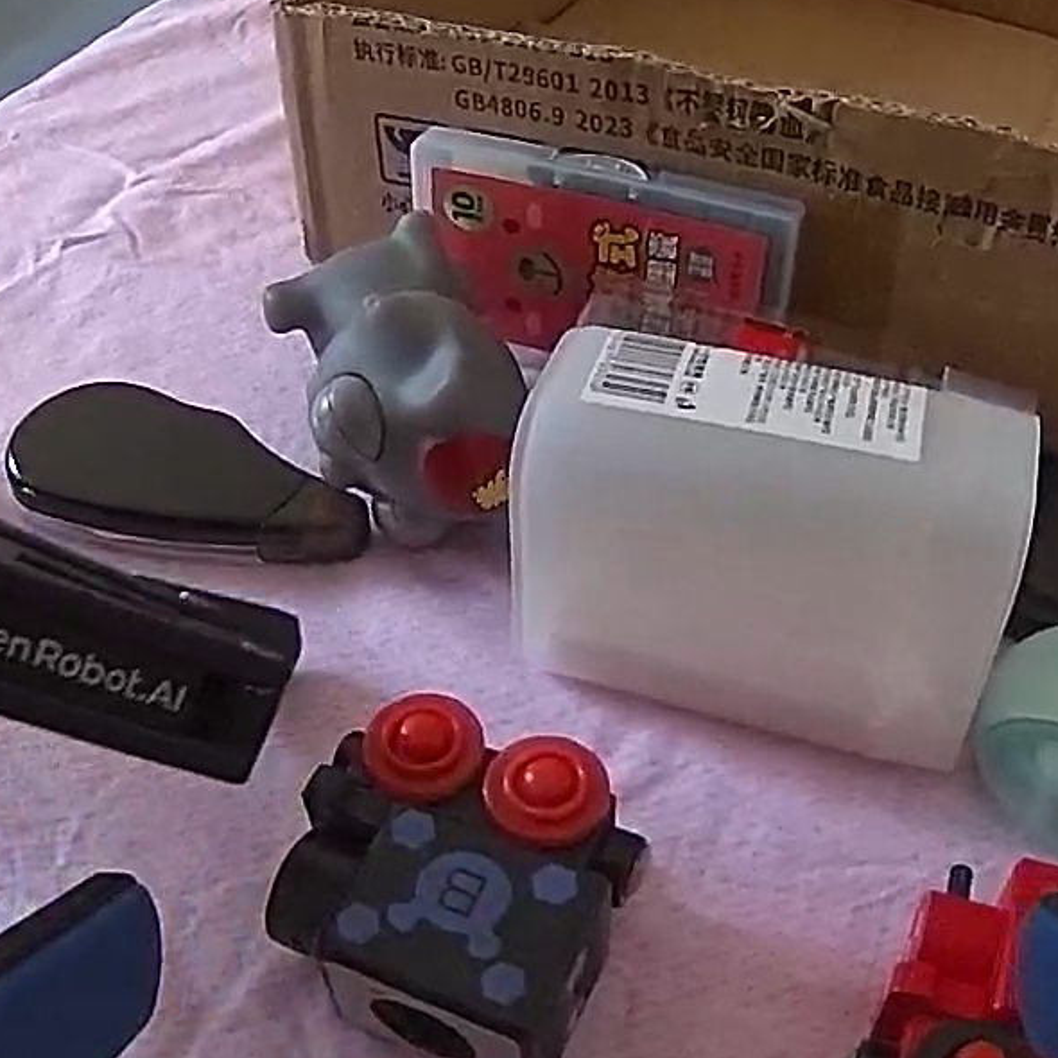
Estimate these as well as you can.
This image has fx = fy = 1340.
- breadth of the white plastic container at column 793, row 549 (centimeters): 8.1
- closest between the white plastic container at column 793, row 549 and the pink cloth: white plastic container
